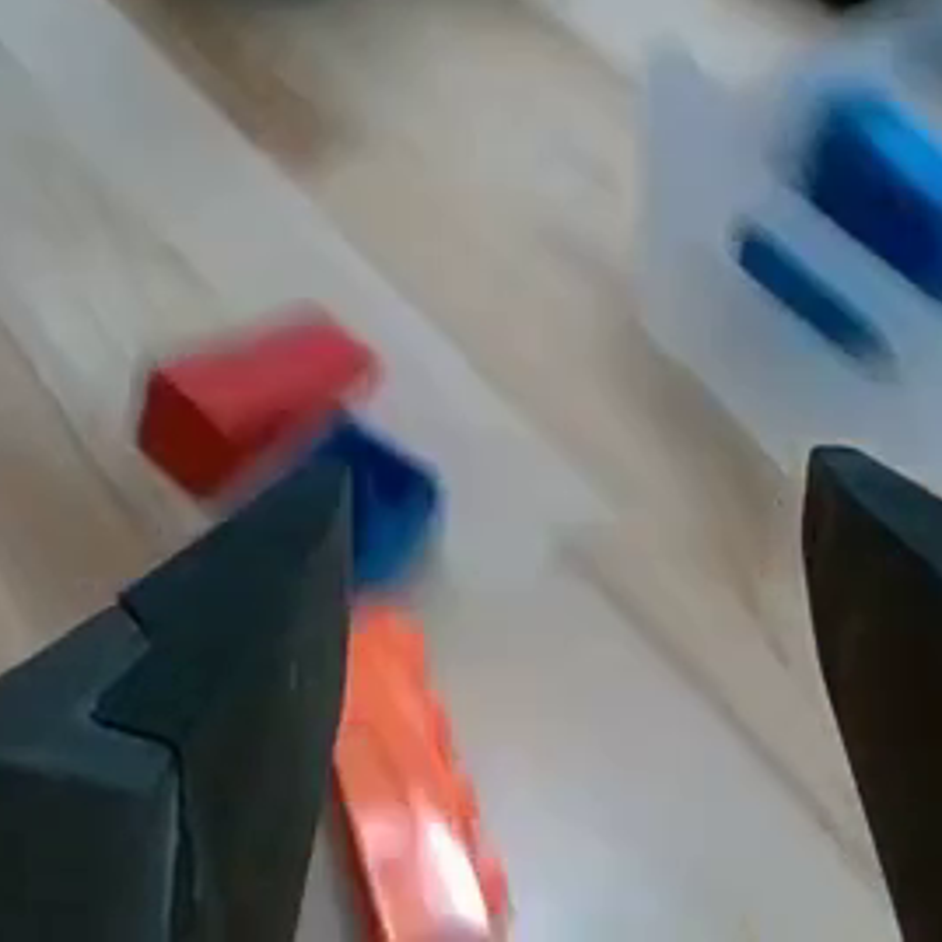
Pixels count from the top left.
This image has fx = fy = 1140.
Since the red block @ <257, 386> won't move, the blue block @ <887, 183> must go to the left in the image to meet it.
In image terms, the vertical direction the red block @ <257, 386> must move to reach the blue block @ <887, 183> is up.
